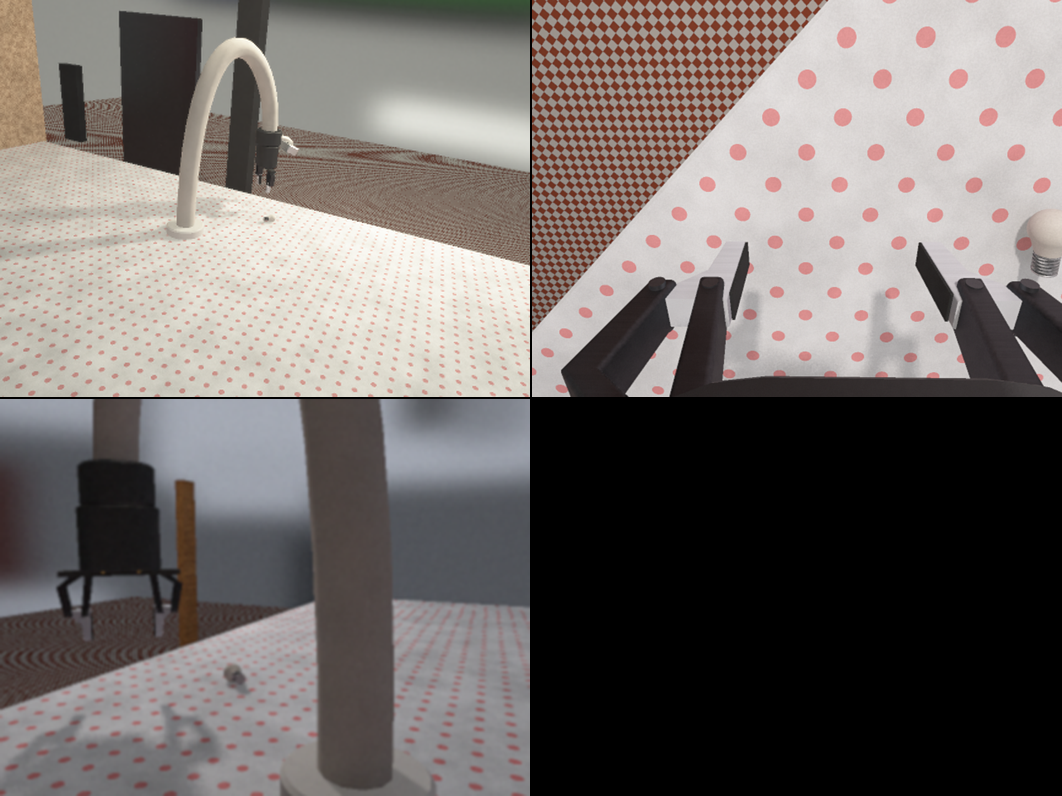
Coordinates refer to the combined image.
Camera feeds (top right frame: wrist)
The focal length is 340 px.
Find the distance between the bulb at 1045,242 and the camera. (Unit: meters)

Approximately 0.16 m.

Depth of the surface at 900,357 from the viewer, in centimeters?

Approximately 21 cm.

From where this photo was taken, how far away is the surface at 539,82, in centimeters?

Approximately 79 cm.

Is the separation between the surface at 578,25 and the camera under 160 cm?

Yes.

